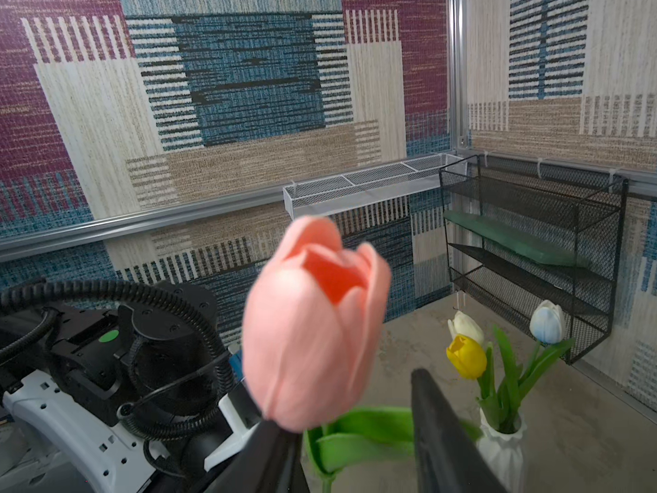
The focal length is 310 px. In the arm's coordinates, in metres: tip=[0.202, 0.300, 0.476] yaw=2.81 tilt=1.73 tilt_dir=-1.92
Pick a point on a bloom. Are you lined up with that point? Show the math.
Bloom: pixel (548, 317)
Where the gripper would land, going straight down: (360, 391)
Error right in the picture ≈ 0.192 m
Error up in the picture ≈ 0.219 m
Picture right, in the arm's axes = (cos(yaw), sin(yaw)) = (cos(2.81), sin(2.81)) = (-0.946, 0.326)
Picture up, in the arm's axes = (-sin(yaw), cos(yaw)) = (-0.326, -0.946)
Move = error right · picture right + error up · picture up = 0.192 · (-0.946, 0.326) + 0.219 · (-0.326, -0.946) = (-0.253, -0.145) m
New position = tip + move = (0.202, 0.300) + (-0.253, -0.145) = (-0.051, 0.155) m
Length of the move = √((-0.253)² + (-0.145)²) = 0.292 m
Lined up (within 0.02 m)? 0.292 ≥ 0.02, so no
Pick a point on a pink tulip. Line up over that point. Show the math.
Pink tulip: pixel (310, 373)
Where the gripper would land, going straight down: (360, 391)
Error right in the picture ≈ -0.009 m
Error up in the picture ≈ -0.020 m, ignoring height (the point only appears above the landing spot because of the viewpoint)
Picture right, in the arm's axes = (cos(yaw), sin(yaw)) = (cos(2.81), sin(2.81)) = (-0.946, 0.326)
Picture up, in the arm's axes = (-sin(yaw), cos(yaw)) = (-0.326, -0.946)
Move = error right · picture right + error up · picture up = -0.009 · (-0.946, 0.326) + (-0.020) · (-0.326, -0.946) = (0.015, 0.016) m
New position = tip + move = (0.202, 0.300) + (0.015, 0.016) = (0.217, 0.316) m
Length of the move = √(0.015² + 0.016²) = 0.022 m
Lined up already (within 0.02 m)? 0.022 ≥ 0.02, so no
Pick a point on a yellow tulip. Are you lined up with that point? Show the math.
Yellow tulip: pixel (466, 354)
Where the gripper would land, going straight down: (360, 391)
Error right in the picture ≈ 0.088 m
Error up in the picture ≈ 0.176 m
Picture right, in the arm's axes = (cos(yaw), sin(yaw)) = (cos(2.81), sin(2.81)) = (-0.946, 0.326)
Picture up, in the arm's axes = (-sin(yaw), cos(yaw)) = (-0.326, -0.946)
Move = error right · picture right + error up · picture up = 0.088 · (-0.946, 0.326) + 0.176 · (-0.326, -0.946) = (-0.141, -0.138) m
New position = tip + move = (0.202, 0.300) + (-0.141, -0.138) = (0.061, 0.162) m
Length of the move = √((-0.141)² + (-0.138)²) = 0.197 m
Lined up (within 0.02 m)? 0.197 ≥ 0.02, so no
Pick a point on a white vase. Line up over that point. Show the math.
White vase: pixel (499, 448)
Where the gripper would land, going straight down: (360, 391)
Error right in the picture ≈ 0.134 m
Error up in the picture ≈ 0.200 m, ignoring height (the point only appears below the landing spot because of the viewpoint)
Picture right, in the arm's axes = (cos(yaw), sin(yaw)) = (cos(2.81), sin(2.81)) = (-0.946, 0.326)
Picture up, in the arm's axes = (-sin(yaw), cos(yaw)) = (-0.326, -0.946)
Move = error right · picture right + error up · picture up = 0.134 · (-0.946, 0.326) + 0.200 · (-0.326, -0.946) = (-0.192, -0.146) m
New position = tip + move = (0.202, 0.300) + (-0.192, -0.146) = (0.010, 0.154) m
Length of the move = √((-0.192)² + (-0.146)²) = 0.241 m
Lined up already (within 0.02 m)? 0.241 ≥ 0.02, so no
